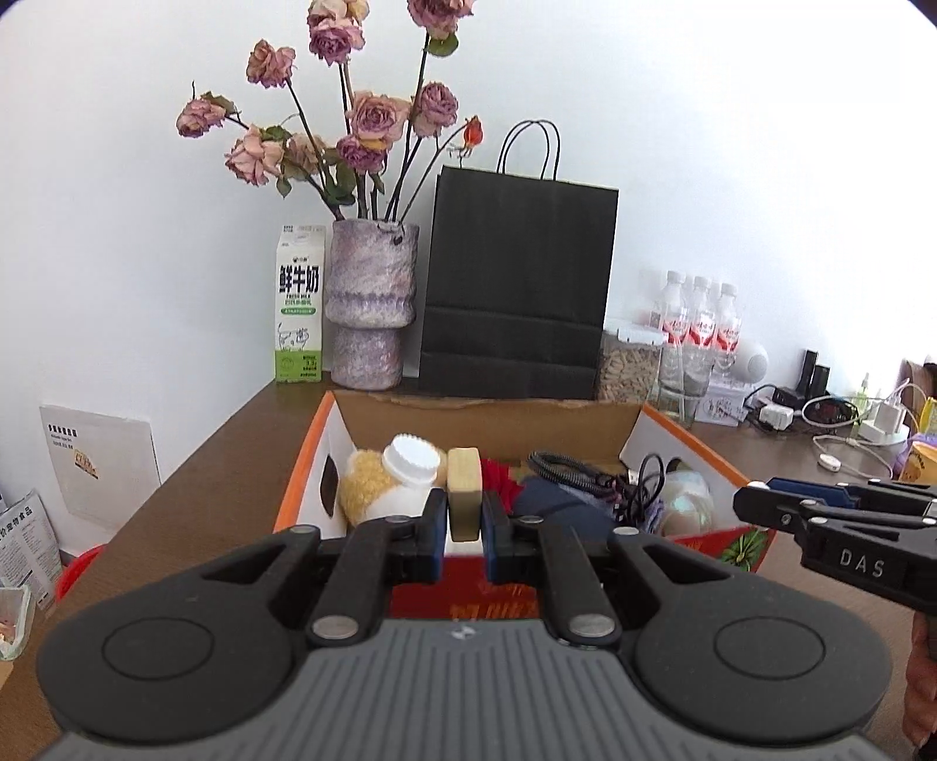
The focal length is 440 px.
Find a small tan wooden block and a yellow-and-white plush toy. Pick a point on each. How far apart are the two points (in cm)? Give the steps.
Small tan wooden block: pixel (465, 493), depth ≈ 12.8 cm
Yellow-and-white plush toy: pixel (366, 482), depth ≈ 28.8 cm
Difference across the image ≈ 7.4 cm
Depth difference = 28.8 - 12.8 = 16.0 cm
Straight-line distance = sqrt(difference across the image^2 + depth difference^2) = sqrt(7.4^2 + 16.0^2) = 17.6 cm
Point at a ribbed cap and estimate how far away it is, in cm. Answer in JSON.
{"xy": [409, 468], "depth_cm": 28.9}
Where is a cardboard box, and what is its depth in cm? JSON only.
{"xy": [485, 422], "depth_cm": 42.7}
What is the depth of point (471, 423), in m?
0.426
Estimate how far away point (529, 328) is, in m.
0.604
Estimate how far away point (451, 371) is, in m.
0.614
